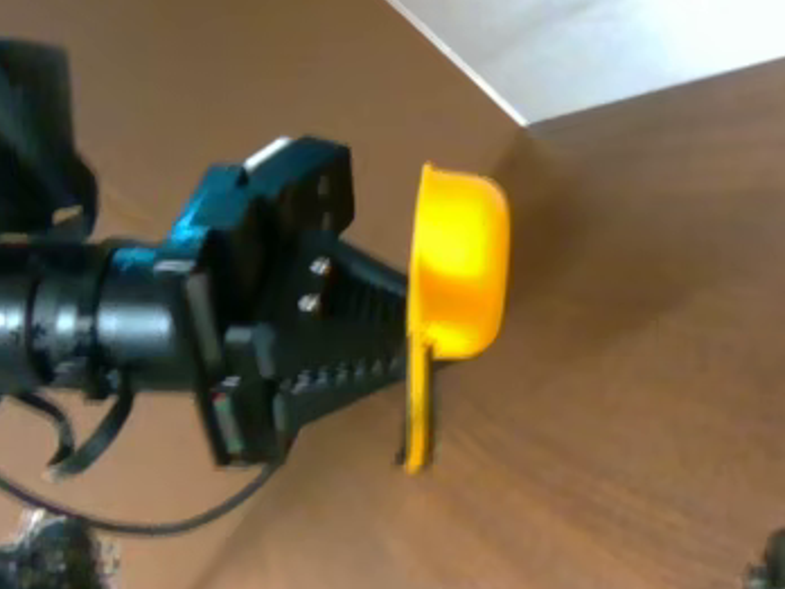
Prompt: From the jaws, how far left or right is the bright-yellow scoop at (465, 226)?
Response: 0.008 m right

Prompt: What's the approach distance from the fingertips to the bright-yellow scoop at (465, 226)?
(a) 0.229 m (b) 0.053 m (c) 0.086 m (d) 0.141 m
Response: (d) 0.141 m

